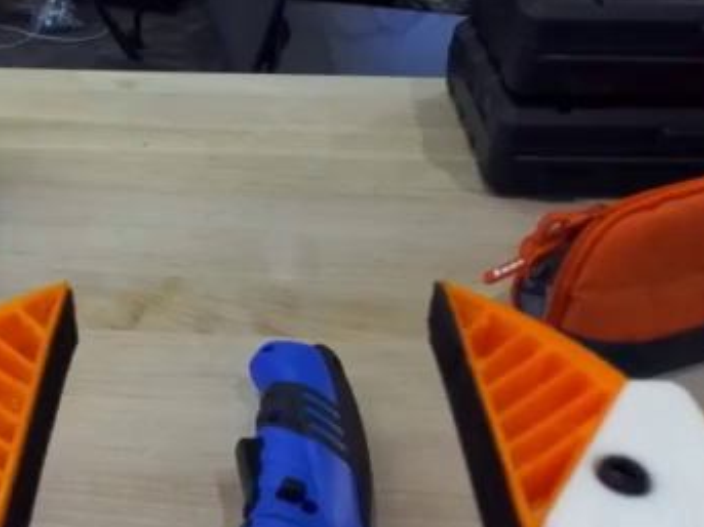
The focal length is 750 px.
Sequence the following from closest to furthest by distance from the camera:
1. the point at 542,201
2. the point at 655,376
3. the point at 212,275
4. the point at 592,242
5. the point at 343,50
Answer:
1. the point at 592,242
2. the point at 655,376
3. the point at 212,275
4. the point at 542,201
5. the point at 343,50

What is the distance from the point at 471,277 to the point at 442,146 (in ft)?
0.479

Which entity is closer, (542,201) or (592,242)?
(592,242)

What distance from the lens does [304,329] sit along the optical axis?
403 millimetres

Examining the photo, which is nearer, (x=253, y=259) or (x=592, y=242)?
(x=592, y=242)

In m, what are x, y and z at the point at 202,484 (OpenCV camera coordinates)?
(-0.066, 0.098, 0.323)

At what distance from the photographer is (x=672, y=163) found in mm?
506

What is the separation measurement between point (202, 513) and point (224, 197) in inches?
9.31

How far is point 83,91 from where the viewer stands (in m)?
0.595

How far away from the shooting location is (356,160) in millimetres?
538

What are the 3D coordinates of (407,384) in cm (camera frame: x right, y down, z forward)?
(2.7, 6.0, 38.0)

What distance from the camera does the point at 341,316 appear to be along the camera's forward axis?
41.2 cm

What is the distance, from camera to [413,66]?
1516 millimetres

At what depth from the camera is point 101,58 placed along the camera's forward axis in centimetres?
259.7

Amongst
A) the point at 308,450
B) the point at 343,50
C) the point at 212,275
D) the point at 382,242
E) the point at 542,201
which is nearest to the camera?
the point at 308,450

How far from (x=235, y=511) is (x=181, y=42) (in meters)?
2.640

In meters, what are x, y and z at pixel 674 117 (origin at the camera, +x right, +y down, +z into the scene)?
(0.193, -0.088, 0.488)

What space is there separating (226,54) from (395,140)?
85.3 cm

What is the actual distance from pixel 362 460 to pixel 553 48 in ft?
0.920

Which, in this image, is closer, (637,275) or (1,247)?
(637,275)

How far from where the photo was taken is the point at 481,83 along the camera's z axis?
52.4 centimetres

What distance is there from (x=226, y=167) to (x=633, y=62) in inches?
10.27

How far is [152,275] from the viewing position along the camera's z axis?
426 millimetres
